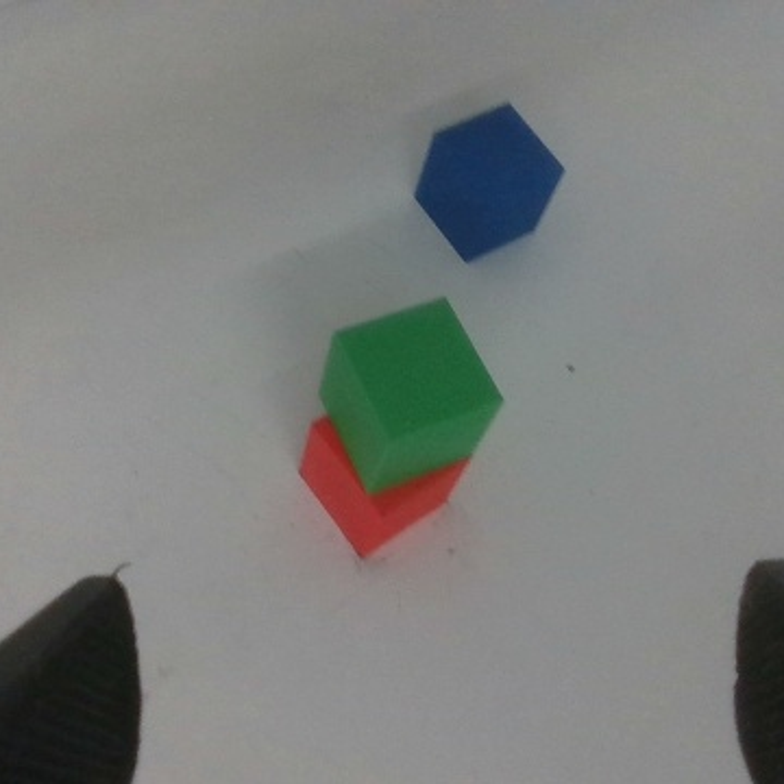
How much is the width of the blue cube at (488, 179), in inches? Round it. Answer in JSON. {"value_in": 3}
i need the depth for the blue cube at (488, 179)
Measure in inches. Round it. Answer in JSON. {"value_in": 20}
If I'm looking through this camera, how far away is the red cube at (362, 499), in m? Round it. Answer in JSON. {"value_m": 0.41}
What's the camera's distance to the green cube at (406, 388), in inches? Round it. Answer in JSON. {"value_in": 15}
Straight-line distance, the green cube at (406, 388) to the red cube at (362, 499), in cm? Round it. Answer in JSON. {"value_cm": 7}
